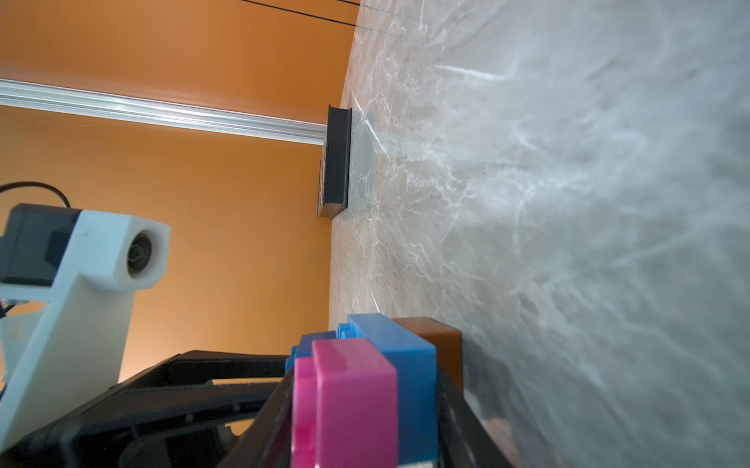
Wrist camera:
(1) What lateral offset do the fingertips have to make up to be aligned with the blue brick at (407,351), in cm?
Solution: right by 1.2 cm
